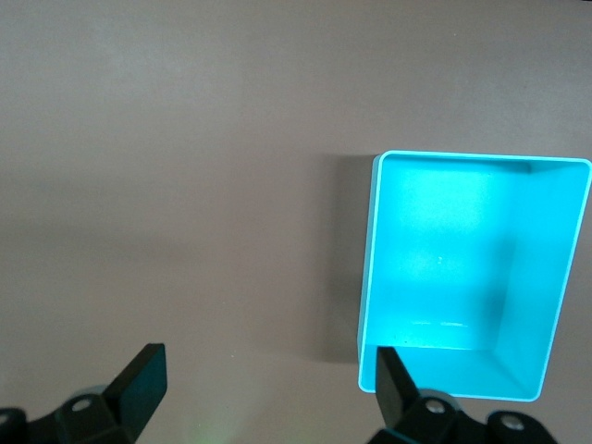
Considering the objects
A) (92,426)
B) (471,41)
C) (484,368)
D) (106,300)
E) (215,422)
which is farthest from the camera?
(215,422)

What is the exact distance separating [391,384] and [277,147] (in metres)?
0.419

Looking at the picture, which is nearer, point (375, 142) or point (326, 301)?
point (375, 142)

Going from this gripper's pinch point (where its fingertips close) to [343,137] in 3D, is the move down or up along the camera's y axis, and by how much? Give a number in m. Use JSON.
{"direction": "up", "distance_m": 0.179}

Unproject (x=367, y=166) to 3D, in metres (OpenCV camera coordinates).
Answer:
(0.098, -0.081, 0.504)

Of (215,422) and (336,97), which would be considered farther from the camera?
(215,422)

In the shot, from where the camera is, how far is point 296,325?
566 millimetres

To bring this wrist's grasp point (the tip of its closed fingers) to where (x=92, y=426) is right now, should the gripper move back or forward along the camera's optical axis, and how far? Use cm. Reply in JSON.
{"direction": "back", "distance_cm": 6.8}

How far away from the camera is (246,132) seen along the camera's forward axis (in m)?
0.501

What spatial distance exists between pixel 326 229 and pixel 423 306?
19.3cm

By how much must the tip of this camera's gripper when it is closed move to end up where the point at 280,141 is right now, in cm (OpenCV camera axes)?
(-1.4, -17.4, 33.8)

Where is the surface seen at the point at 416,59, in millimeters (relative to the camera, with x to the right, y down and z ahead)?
(156, -216, 470)

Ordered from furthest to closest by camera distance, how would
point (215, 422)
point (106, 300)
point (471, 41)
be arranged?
1. point (215, 422)
2. point (106, 300)
3. point (471, 41)

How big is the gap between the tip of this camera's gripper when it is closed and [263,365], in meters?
0.458

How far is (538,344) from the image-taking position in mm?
450

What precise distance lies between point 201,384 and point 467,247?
1.576 feet

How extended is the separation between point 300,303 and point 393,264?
15.5 cm

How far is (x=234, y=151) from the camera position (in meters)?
0.507

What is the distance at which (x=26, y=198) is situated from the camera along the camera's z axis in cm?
53.6

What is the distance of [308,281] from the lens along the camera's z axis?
54.8 centimetres

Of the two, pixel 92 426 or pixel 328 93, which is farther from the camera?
pixel 328 93

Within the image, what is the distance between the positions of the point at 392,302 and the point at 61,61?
587 millimetres

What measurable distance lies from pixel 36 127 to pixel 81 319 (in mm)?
305

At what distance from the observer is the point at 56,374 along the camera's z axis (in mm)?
606

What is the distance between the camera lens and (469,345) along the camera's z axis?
558 mm

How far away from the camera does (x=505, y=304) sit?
53.5 centimetres

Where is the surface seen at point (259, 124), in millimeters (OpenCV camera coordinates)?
(-54, -138, 497)
